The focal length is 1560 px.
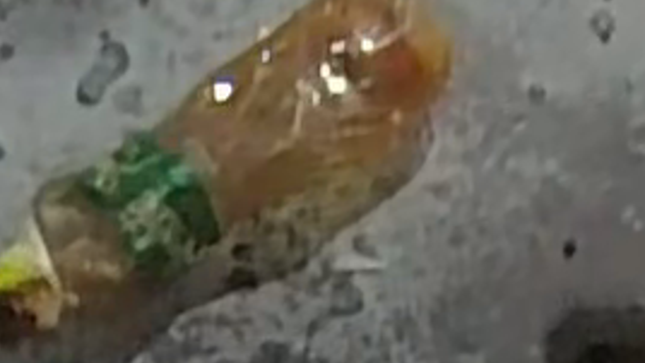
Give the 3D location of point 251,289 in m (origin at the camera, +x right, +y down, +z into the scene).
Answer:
(-0.041, 0.063, 0.910)

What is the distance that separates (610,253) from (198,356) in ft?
0.81

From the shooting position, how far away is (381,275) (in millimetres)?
917

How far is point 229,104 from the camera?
35.48 inches

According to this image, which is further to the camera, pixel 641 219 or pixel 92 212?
pixel 641 219

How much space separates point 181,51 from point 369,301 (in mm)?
202

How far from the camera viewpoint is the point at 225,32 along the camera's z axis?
989 millimetres

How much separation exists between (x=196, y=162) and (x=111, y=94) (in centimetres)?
12.3

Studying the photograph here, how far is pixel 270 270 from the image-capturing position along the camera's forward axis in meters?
0.92

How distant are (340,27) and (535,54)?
14.8 cm

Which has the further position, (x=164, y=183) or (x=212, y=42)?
(x=212, y=42)

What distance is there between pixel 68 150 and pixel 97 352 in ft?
0.42

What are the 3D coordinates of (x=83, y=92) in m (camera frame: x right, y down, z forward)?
(-0.147, -0.055, 0.954)

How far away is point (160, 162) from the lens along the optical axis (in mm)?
860

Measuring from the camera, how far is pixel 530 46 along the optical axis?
3.272 ft

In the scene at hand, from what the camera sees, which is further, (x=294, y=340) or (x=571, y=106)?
(x=571, y=106)

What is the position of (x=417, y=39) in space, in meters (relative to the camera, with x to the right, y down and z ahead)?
(0.056, -0.085, 0.937)

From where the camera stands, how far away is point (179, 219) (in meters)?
0.85

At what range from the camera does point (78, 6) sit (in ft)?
3.23

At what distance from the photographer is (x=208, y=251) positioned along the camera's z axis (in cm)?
90.3

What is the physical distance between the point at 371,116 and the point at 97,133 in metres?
0.17
